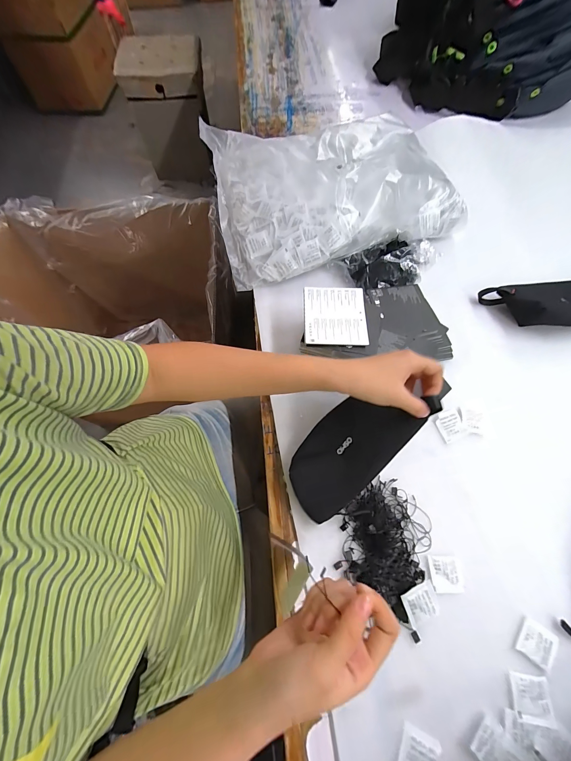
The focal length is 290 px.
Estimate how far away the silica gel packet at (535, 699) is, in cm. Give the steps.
Endpoints: (510, 671), (554, 727)
Physical size ≈ 7.6 cm
Size in pixels = √((554 - 510)² + (727 - 671)²) = 71 px
Depth = focal length · physical size / size in pixels = 290 · 7.6 / 71 = 31.0 cm
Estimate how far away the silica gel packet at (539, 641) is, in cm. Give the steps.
Endpoints: (519, 631), (555, 656)
Physical size ≈ 5.2 cm
Size in pixels = √((555 - 519)² + (656 - 631)²) = 44 px
Depth = focal length · physical size / size in pixels = 290 · 5.2 / 44 = 34.3 cm
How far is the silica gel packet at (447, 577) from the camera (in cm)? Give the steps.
Endpoints: (445, 555), (445, 594)
Physical size ≈ 4.7 cm
Size in pixels = 594 - 555 = 39 px
Depth = focal length · physical size / size in pixels = 290 · 4.7 / 39 = 34.9 cm
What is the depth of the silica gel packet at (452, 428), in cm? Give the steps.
Endpoints: (445, 410), (455, 440)
Physical size ≈ 4.7 cm
Size in pixels = √((455 - 445)² + (440 - 410)²) = 32 px
Depth = focal length · physical size / size in pixels = 290 · 4.7 / 32 = 42.6 cm
